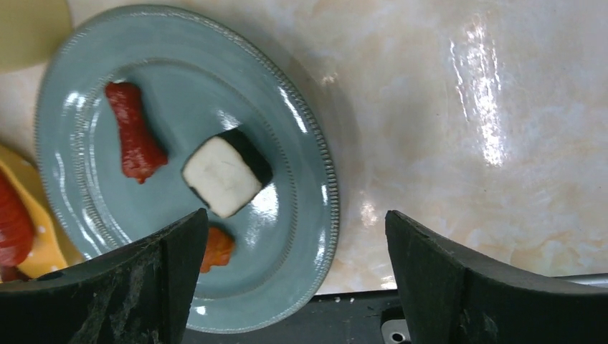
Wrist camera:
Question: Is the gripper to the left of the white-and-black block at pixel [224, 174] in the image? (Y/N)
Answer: N.

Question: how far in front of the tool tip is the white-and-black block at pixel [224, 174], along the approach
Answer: 3.0 centimeters.

